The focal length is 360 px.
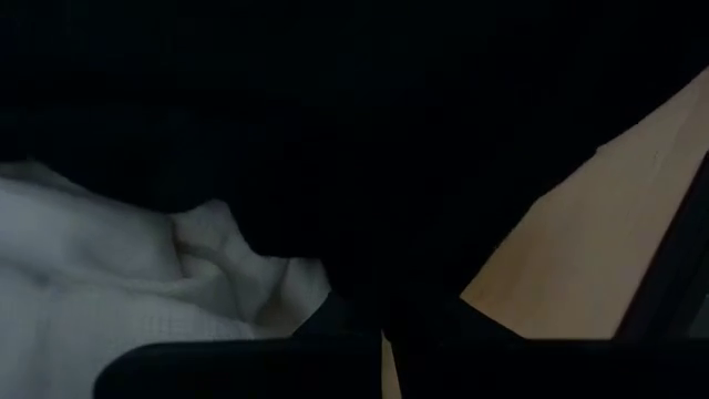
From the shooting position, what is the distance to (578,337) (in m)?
0.12

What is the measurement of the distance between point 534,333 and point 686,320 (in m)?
0.05

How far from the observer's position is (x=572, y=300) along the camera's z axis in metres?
0.12

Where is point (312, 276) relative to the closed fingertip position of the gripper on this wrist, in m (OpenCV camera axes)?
(-0.024, 0.004, 0.003)

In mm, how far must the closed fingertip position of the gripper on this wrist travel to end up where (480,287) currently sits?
33

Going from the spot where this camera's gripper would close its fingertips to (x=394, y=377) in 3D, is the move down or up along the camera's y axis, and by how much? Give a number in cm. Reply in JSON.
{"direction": "down", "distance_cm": 3.8}

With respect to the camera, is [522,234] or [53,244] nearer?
[53,244]

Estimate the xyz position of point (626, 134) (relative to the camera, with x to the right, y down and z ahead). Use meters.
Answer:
(0.087, -0.022, 0.115)

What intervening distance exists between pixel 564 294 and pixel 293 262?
89 mm

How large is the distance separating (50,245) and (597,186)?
0.15m

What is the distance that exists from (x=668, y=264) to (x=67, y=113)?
0.19m

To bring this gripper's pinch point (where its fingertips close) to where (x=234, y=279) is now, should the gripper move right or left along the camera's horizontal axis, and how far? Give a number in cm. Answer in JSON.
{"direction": "left", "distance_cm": 4.6}

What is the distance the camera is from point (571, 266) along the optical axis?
0.384 ft

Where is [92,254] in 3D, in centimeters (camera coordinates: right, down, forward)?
(-6.4, 1.2, 8.6)

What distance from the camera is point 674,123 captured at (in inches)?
4.46

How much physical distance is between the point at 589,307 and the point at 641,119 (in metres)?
0.06

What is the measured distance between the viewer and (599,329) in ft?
0.39

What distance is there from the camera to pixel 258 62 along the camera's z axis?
108 mm

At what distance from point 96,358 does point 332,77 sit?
0.09 metres

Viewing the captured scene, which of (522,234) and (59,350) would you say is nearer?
(59,350)

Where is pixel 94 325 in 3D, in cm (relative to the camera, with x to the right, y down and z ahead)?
(-5.5, 2.6, 7.5)

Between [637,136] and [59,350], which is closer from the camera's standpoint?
[59,350]

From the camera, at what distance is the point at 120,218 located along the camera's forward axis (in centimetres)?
9.5

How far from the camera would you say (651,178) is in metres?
0.11

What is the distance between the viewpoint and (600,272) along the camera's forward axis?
117 mm
